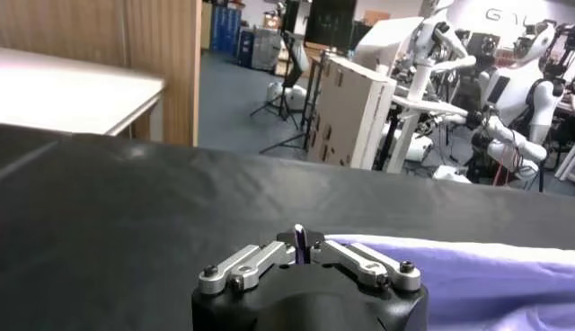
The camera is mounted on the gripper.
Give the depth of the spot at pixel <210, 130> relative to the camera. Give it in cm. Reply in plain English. Roughly 279.8 cm from the viewpoint.
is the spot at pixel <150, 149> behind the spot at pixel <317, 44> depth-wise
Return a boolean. False
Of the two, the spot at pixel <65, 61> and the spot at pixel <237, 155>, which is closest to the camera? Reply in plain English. Going with the spot at pixel <237, 155>.
